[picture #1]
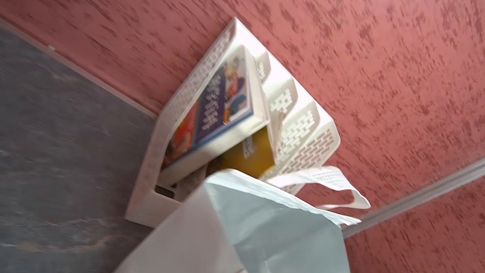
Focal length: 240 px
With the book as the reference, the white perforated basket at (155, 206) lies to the left in the picture.
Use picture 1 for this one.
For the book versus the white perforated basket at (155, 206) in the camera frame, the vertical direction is up.
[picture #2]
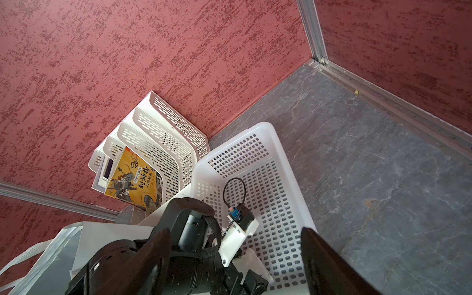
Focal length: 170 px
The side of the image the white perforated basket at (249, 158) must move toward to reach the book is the left.
